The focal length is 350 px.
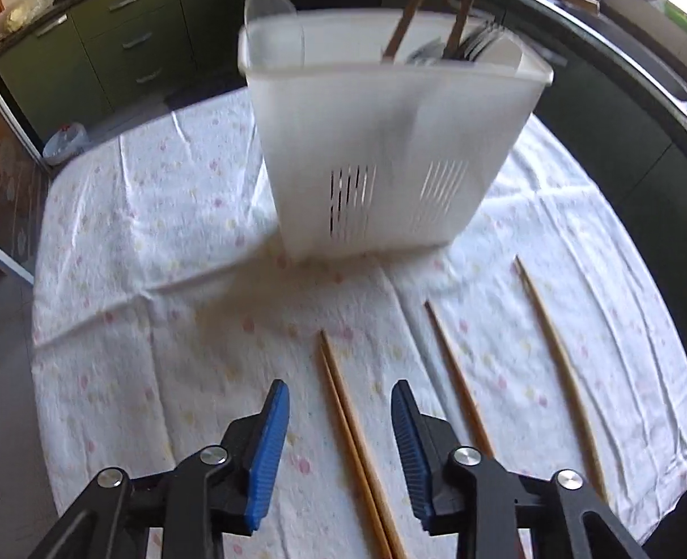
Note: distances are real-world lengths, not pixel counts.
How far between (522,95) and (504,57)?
0.125 feet

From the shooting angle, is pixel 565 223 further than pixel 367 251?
Yes

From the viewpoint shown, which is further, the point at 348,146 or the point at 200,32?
the point at 200,32

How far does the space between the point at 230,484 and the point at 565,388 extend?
24.6 cm

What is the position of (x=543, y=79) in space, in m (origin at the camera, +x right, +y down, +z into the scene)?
(0.093, -0.096, 0.124)

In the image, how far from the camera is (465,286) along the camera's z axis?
24.8cm

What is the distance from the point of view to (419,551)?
0.166 meters

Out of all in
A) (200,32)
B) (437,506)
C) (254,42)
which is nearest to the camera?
(437,506)

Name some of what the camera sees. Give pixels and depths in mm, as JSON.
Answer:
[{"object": "white flowered cloth", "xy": [161, 286], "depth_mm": 239}, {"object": "white slotted utensil holder", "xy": [387, 144], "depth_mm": 156}]

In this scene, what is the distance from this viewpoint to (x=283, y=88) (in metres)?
0.116

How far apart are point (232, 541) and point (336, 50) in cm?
28.8

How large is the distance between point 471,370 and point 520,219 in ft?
0.481

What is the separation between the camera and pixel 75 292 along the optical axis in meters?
0.236

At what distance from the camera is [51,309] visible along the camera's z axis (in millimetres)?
226

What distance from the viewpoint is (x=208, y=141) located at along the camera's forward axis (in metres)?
0.313

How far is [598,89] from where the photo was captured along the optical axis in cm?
42.7

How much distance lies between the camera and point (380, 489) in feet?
0.605

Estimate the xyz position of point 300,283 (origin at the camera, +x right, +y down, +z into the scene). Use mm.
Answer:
(-30, 3, 244)
